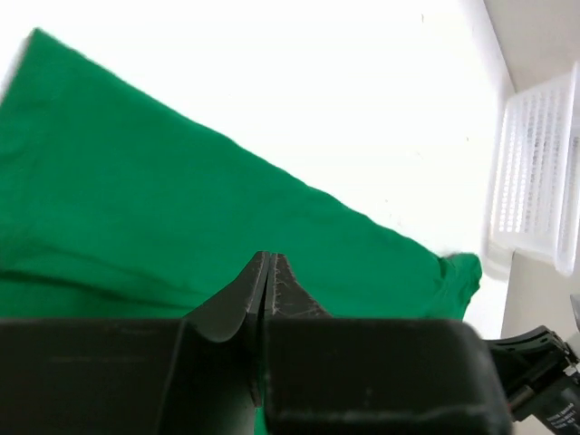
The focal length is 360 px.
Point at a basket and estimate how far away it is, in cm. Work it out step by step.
Location: (535, 219)
Edge pixels: (531, 256), (548, 81)
Size in the image = √((548 − 531)² + (256 − 81)²) = 176 px
Physical size ≈ 30.3 cm
Distance = focal length × physical size ÷ size in the image = 360 × 30.3 ÷ 176 = 62.0 cm
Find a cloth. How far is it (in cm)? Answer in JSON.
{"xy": [136, 210], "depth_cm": 18.6}
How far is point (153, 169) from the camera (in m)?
0.192
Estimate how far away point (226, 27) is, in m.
0.220
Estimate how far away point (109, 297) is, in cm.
18.0
